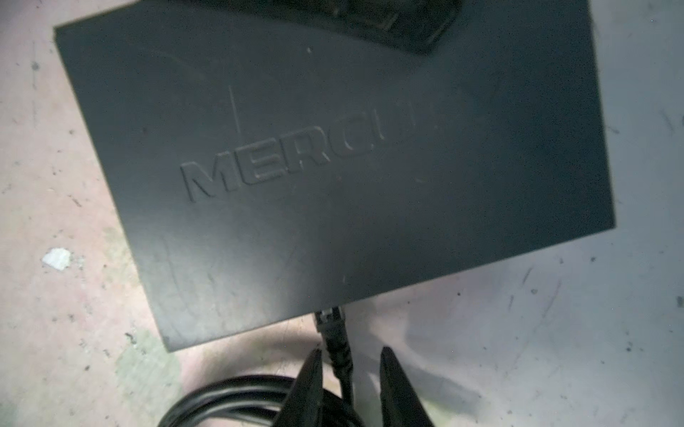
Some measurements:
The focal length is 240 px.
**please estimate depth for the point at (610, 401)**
Roughly 11.6 cm from the viewpoint.

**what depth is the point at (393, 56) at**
Roughly 7.7 cm from the viewpoint.

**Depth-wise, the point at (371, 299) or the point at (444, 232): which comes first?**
The point at (444, 232) is closer to the camera.

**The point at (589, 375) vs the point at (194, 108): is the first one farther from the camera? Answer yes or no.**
yes

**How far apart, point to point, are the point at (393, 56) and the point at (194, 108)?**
My estimate is 6.6 cm.

